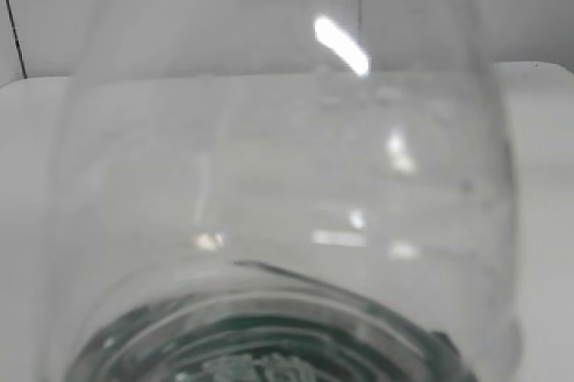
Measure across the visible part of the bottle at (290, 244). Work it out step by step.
True span: about 24.7 cm
Edges: (47, 244), (514, 244)
Apparent span = 514 - 47 = 467 px
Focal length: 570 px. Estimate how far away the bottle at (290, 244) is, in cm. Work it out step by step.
Depth = focal length * true span / apparent span = 570 * 24.7 / 467 = 30.1 cm
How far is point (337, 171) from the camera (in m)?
0.383
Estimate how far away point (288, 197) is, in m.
0.351
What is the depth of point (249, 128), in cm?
44.8
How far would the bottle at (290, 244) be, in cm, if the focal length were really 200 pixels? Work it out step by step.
Depth = focal length * true span / apparent span = 200 * 24.7 / 467 = 10.6 cm
